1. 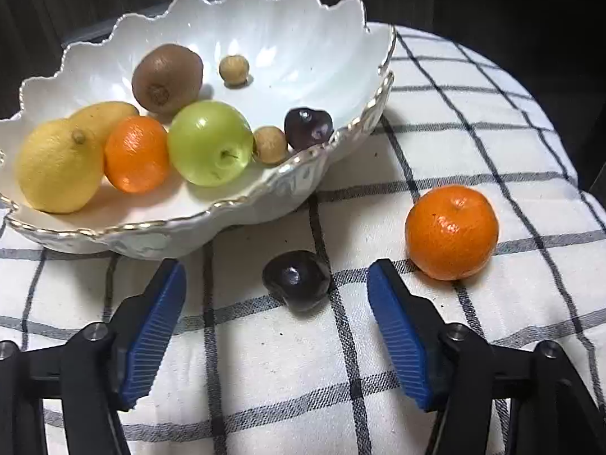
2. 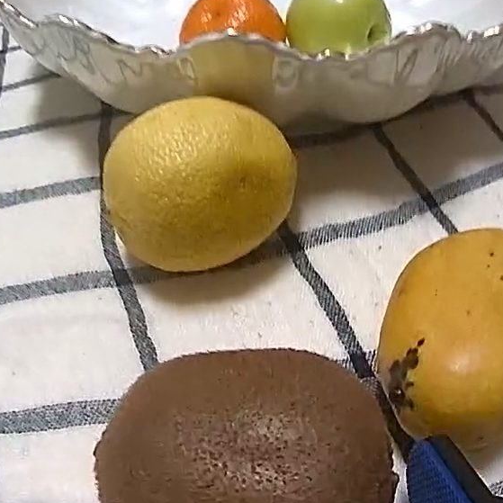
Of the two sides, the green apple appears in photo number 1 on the left.
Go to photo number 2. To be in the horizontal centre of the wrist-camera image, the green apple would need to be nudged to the left.
